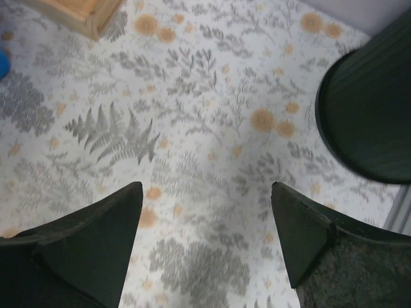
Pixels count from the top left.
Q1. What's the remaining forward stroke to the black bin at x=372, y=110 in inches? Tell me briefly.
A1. About 6.2 inches along the axis.

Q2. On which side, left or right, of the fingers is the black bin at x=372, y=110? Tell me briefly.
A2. Right, judging by the image.

